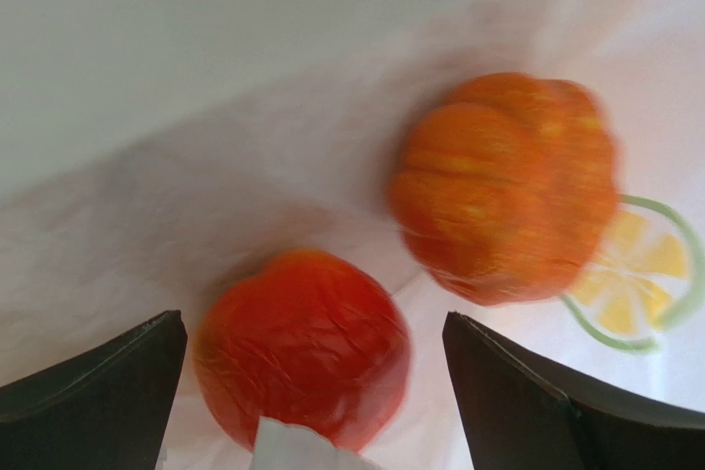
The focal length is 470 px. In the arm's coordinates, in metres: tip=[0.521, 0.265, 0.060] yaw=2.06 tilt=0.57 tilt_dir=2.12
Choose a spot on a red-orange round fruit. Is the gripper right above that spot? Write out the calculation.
Red-orange round fruit: at (301, 342)
Spot straight below the gripper: (314, 311)
Offset right in the image ≈ -0.012 m
Offset up in the image ≈ 0.007 m (measured parallel to the ground, though from here the point appears below the landing spot)
Image right, in the arm's axes = (cos(yaw), sin(yaw)) = (cos(2.06), sin(2.06)) = (-0.470, 0.883)
Image up, in the arm's axes = (-sin(yaw), cos(yaw)) = (-0.883, -0.470)
Move = offset right * image right + offset up * image up = -0.012 * (-0.470, 0.883) + 0.007 * (-0.883, -0.470) = (-0.001, -0.014) m
Target = tip + move = (0.521, 0.265) + (-0.001, -0.014) = (0.520, 0.251) m
Distance to move = sqrt((-0.001)^2 + (-0.014)^2) = 0.014 m
Lined up (within 0.02 m)? 0.014 < 0.02, so yes
